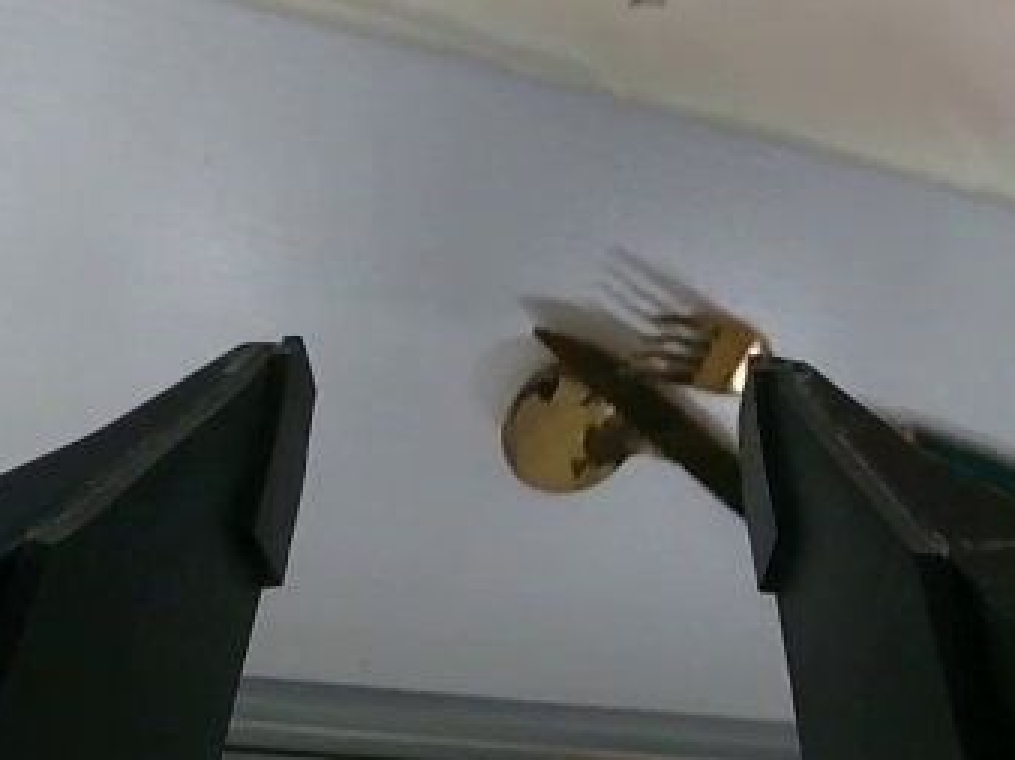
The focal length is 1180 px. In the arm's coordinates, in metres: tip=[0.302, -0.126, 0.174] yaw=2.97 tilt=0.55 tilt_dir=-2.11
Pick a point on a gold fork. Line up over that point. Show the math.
Gold fork: at (677, 322)
Going straight down, the gripper lands at: (407, 77)
Gap right in the image ≈ 0.074 m
Gap up in the image ≈ -0.075 m
Image right, in the arm's axes = (cos(yaw), sin(yaw)) = (cos(2.97), sin(2.97)) = (-0.985, 0.171)
Image up, in the arm's axes = (-sin(yaw), cos(yaw)) = (-0.171, -0.985)
Move = gap right · image right + gap up · image up = 0.074 · (-0.985, 0.171) + (-0.075) · (-0.171, -0.985) = (-0.060, 0.087) m
Target = tip + move = (0.302, -0.126) + (-0.060, 0.087) = (0.242, -0.039) m
Length of the move = √((-0.060)² + 0.087²) = 0.106 m
Lined up to begin with (within 0.02 m)? 0.106 ≥ 0.02, so no
